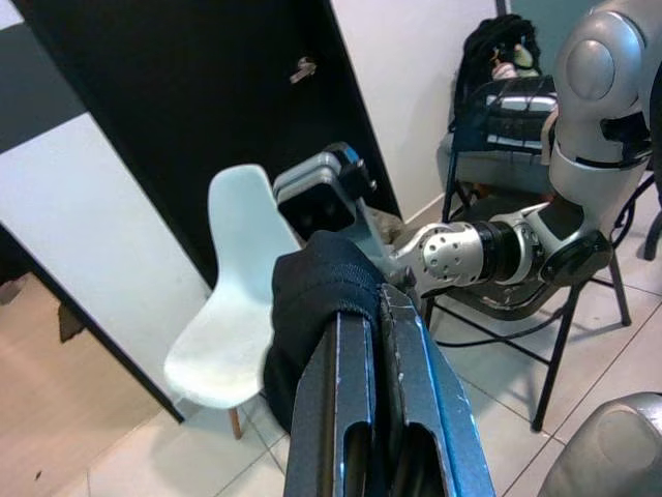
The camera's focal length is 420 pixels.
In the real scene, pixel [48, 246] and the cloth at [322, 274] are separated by 111.8 centimeters, point to point.
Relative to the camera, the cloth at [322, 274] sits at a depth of 10.0 centimeters.
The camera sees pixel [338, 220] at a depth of 27.8 centimeters.
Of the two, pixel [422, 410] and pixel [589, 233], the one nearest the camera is pixel [422, 410].
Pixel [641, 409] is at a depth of 30.7 centimeters.
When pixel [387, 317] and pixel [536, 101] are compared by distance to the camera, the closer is pixel [387, 317].
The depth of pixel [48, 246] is 98.9 centimeters.
